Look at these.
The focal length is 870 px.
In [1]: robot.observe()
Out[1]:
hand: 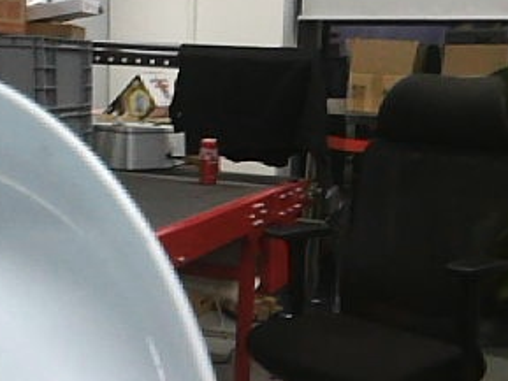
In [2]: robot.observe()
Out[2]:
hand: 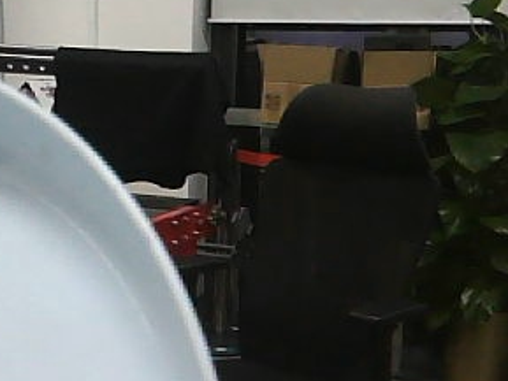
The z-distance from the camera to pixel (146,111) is 7.4 ft.
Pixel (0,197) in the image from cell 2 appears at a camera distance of 0.6 ft.
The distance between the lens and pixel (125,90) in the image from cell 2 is 7.3 ft.
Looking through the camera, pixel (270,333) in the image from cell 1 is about 7.4 ft away.
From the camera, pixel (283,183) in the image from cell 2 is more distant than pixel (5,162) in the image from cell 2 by 6.1 ft.
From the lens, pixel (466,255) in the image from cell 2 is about 9.0 ft away.
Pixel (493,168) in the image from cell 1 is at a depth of 7.4 ft.
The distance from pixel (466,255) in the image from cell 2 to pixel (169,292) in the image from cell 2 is 8.9 ft.
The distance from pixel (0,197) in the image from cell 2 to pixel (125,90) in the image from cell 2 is 6.9 ft.
